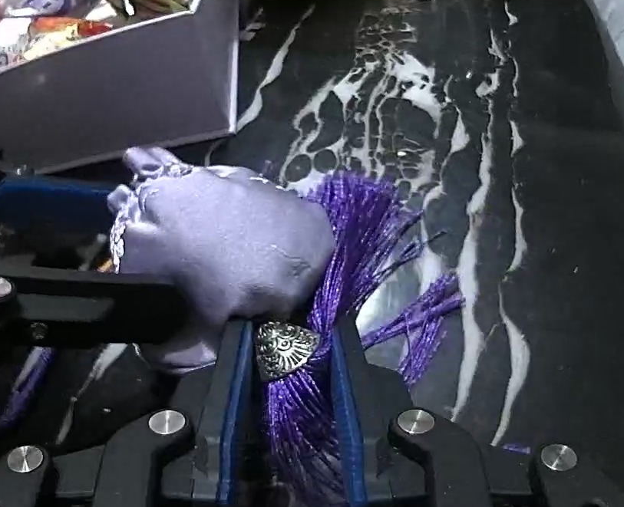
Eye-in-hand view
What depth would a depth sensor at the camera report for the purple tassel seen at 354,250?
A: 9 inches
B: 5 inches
B
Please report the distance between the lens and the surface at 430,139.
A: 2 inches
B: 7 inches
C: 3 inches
B
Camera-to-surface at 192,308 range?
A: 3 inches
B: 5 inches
B
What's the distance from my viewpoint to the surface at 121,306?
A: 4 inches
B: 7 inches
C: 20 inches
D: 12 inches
A
